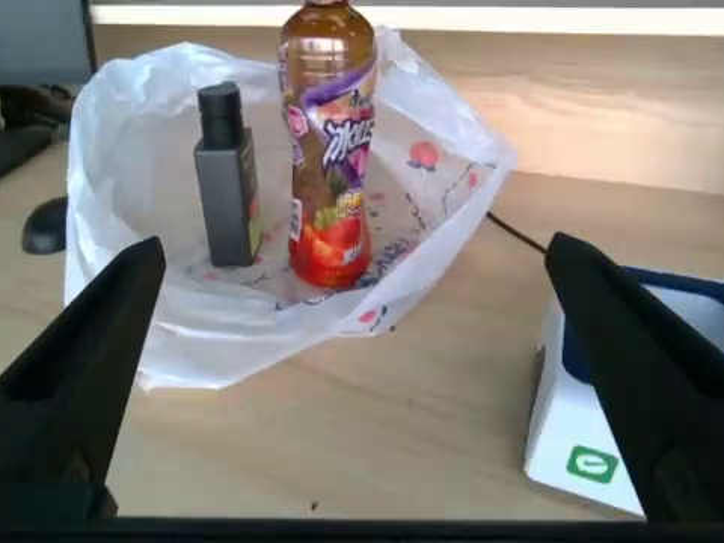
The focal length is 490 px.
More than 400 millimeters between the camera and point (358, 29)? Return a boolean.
false
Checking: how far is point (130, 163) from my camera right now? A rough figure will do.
Depth: 36 centimeters.
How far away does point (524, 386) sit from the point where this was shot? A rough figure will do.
Roughly 30 centimeters.
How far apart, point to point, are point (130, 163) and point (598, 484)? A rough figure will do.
I'd say 36 centimeters.
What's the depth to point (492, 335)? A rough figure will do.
Maybe 33 centimeters.
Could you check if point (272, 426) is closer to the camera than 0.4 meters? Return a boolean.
true
